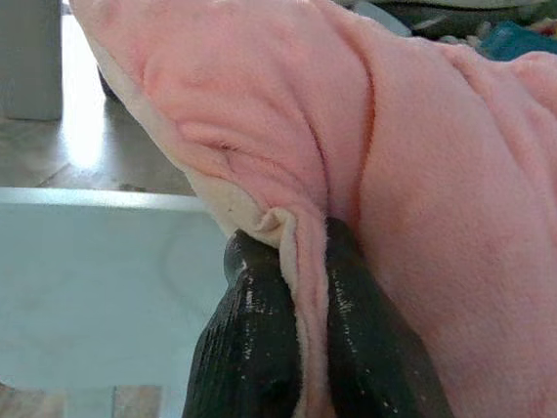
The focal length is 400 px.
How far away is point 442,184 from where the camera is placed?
86 millimetres

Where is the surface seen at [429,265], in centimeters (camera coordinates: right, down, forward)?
(3.1, 1.2, 8.2)

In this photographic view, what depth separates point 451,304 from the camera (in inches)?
3.08

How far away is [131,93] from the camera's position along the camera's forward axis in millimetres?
98

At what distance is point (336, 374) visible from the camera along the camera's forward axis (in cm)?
5.9

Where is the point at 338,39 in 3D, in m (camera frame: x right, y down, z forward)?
(0.016, -0.044, 0.104)

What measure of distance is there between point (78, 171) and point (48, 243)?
1.112 metres

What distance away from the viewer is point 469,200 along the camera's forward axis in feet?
0.277

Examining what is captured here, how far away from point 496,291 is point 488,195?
0.067 feet

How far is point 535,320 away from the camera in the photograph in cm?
7.5

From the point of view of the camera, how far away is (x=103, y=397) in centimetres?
29.1

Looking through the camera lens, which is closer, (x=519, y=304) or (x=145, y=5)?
(x=519, y=304)

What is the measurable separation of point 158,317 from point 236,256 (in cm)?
21.5

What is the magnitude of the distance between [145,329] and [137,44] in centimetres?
21.6

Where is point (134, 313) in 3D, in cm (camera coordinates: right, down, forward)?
(-9.7, 7.0, 26.2)

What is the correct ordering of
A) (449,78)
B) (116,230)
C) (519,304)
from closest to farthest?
(519,304) < (449,78) < (116,230)

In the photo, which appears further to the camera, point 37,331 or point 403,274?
point 37,331

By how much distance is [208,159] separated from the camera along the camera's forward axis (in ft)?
0.275

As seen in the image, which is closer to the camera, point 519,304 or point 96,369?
point 519,304

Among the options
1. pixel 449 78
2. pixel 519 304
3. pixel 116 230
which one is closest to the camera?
pixel 519 304

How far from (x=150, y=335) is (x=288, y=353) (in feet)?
0.792

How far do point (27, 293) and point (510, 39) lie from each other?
1073 millimetres

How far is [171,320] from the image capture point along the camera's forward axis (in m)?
0.270
